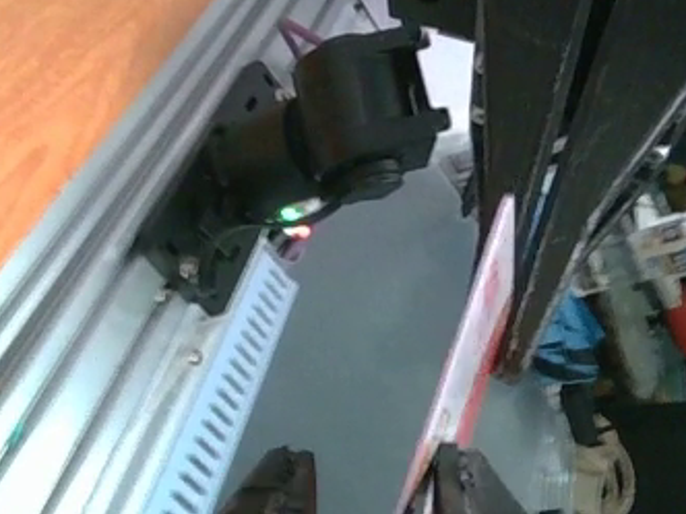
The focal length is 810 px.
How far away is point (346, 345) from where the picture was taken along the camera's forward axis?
0.59m

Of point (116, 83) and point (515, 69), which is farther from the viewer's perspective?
point (116, 83)

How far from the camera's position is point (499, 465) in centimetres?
73.0

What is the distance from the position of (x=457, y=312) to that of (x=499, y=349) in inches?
24.29

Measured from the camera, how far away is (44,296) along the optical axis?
1.285 feet

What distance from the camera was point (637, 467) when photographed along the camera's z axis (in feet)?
4.68

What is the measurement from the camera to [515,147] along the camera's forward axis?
14.6cm

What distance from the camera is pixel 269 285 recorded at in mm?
529

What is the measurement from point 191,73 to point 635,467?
1.20m

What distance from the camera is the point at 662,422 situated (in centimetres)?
144.8

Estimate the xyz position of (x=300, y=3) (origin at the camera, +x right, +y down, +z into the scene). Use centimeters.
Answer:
(-3.5, -21.3, 66.5)

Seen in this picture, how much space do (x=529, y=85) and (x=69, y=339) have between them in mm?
305

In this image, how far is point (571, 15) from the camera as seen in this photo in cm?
14.6

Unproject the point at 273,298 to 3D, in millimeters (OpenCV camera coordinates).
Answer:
(-45, 26, 531)

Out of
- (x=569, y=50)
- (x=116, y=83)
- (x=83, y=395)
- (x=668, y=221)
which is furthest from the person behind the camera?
(x=668, y=221)

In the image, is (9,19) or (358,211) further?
(358,211)

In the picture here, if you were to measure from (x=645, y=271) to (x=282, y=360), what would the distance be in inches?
25.77

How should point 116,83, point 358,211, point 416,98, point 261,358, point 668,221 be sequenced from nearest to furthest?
point 416,98
point 116,83
point 261,358
point 358,211
point 668,221

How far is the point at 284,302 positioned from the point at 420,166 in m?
0.14

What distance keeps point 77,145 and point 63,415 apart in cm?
14.1

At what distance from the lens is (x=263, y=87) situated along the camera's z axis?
56.8 cm

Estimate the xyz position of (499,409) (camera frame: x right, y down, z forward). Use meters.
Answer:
(0.146, 0.142, 0.760)

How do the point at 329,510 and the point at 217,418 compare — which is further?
the point at 329,510
